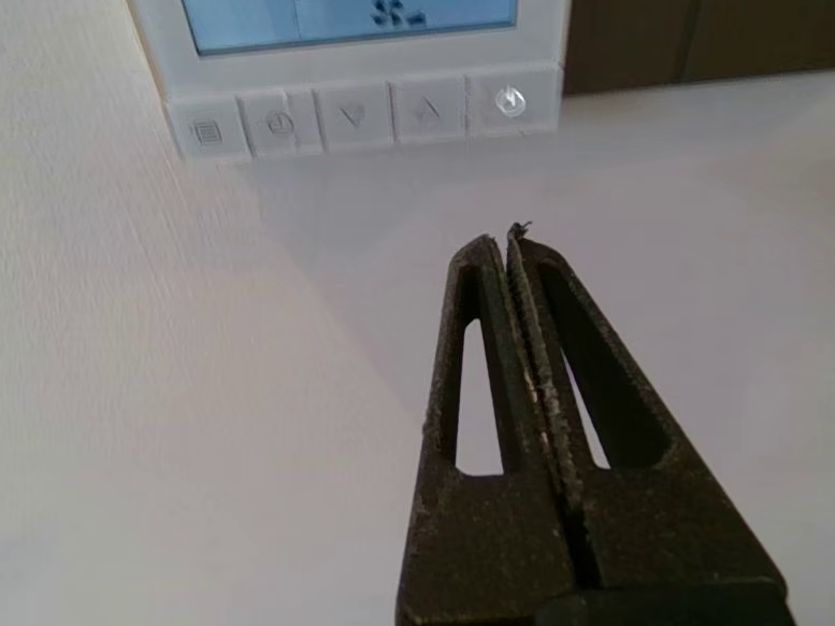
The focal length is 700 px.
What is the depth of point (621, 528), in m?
0.07
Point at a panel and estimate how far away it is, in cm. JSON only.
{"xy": [349, 52], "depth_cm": 15.1}
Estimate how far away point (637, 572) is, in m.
0.07
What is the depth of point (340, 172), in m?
0.19
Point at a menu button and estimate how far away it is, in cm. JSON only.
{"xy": [207, 131], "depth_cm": 15.9}
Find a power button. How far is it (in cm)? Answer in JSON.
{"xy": [510, 101], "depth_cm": 16.2}
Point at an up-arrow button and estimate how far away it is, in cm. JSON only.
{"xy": [427, 110], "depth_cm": 16.2}
